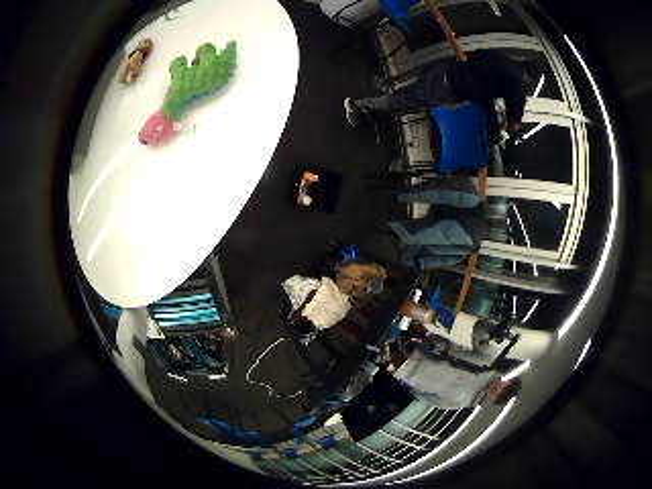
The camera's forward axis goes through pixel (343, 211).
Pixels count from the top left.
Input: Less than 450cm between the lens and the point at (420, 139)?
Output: yes
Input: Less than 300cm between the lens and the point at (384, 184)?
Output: yes
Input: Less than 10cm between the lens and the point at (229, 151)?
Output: no
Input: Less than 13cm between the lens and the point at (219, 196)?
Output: no
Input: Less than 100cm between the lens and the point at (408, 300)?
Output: yes
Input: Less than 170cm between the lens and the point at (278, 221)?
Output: yes
